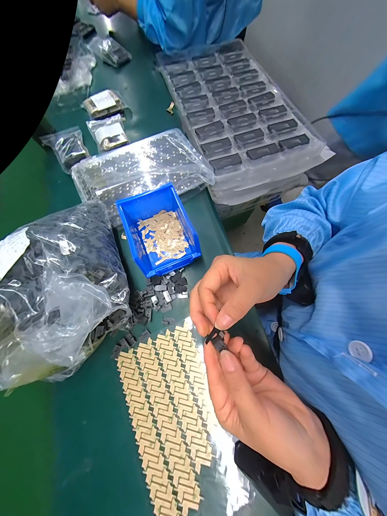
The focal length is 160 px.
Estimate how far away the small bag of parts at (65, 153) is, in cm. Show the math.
Edge pixels: (41, 136), (70, 174)
Real span ≈ 11.3 cm
Apparent span = √((70 - 41)² + (174 - 136)²) = 48 px
Depth = focal length · real span / apparent span = 160 · 11.3 / 48 = 37.7 cm
